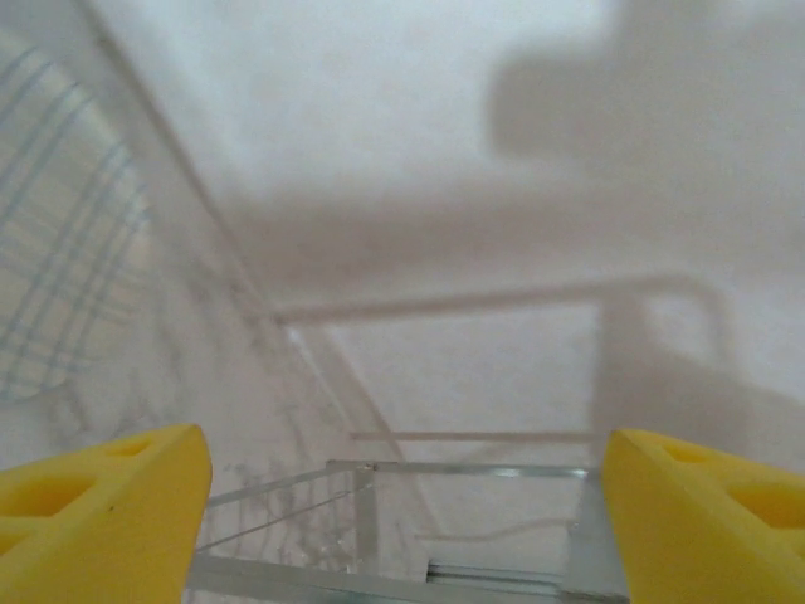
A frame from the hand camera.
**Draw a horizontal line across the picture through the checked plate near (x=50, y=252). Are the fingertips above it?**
no

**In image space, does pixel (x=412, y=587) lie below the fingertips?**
yes

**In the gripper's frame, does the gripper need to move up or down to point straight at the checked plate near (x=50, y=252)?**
down

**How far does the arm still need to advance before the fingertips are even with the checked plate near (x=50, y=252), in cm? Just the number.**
23.8

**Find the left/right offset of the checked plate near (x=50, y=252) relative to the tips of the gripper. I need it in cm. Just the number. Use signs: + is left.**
24.8

